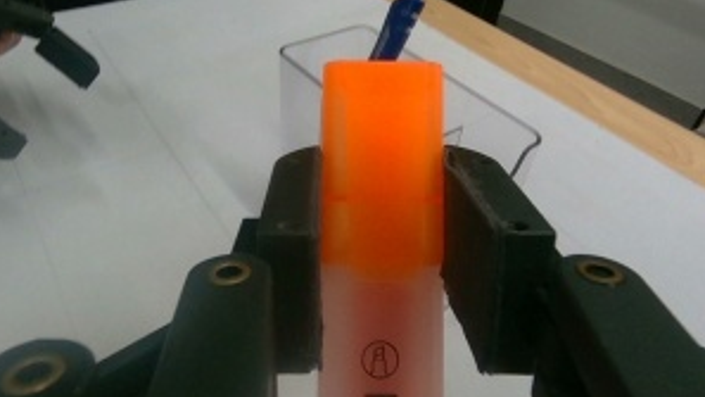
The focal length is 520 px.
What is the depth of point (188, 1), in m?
0.536
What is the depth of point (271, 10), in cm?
53.1
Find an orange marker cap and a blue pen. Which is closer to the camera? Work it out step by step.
Orange marker cap: pixel (380, 141), depth ≈ 9.5 cm
Blue pen: pixel (402, 17), depth ≈ 25.8 cm
Comparison: 9.5 < 25.8
Closer: orange marker cap
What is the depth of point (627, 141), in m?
0.431
